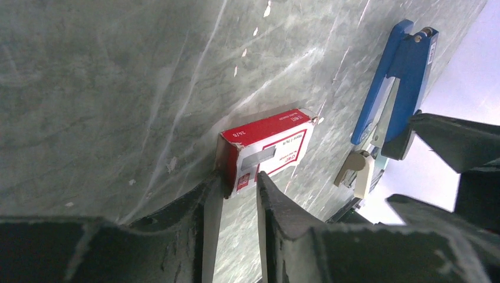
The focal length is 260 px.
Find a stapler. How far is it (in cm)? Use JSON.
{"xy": [403, 70], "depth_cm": 24.7}
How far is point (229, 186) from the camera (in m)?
0.14
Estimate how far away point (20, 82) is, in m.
0.07
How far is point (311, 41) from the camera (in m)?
0.15
